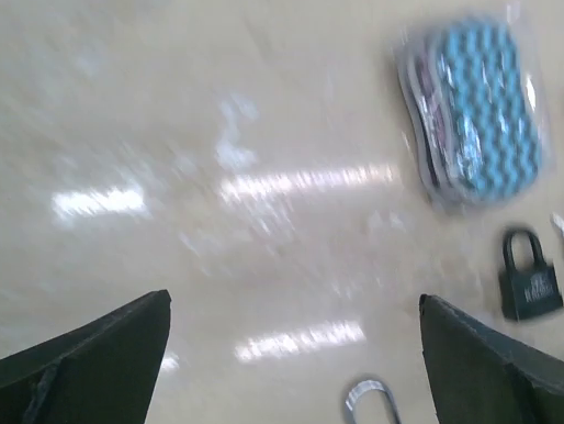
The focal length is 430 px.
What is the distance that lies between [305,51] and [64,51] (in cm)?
18.4

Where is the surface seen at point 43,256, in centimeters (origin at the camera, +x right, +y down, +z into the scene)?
(-17.6, 3.3, 32.8)

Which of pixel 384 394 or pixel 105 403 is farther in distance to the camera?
pixel 384 394

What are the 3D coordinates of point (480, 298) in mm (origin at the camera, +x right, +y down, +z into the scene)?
(192, 84, 397)

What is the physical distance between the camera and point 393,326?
38.1cm

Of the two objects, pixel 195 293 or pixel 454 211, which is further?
pixel 454 211

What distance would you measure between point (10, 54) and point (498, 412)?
14.67 inches

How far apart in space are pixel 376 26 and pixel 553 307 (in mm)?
308

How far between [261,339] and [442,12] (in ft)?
1.102

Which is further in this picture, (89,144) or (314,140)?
(314,140)

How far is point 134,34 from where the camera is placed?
1.114 ft

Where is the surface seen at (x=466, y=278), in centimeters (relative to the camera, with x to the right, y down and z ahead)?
(17.7, 6.4, 39.5)

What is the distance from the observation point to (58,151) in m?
0.330

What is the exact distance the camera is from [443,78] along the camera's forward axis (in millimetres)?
330

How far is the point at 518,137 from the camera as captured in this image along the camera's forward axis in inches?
13.36

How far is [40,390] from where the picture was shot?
0.080 meters

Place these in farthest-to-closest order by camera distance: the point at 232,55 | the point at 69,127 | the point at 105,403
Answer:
the point at 232,55 → the point at 69,127 → the point at 105,403

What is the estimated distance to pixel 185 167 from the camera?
34.7cm

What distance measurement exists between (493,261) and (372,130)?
17.6 centimetres

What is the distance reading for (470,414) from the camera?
0.309 ft

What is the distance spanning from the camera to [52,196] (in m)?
0.329

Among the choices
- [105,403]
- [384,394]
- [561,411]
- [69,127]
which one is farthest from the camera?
[384,394]

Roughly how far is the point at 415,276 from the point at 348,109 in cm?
16.2
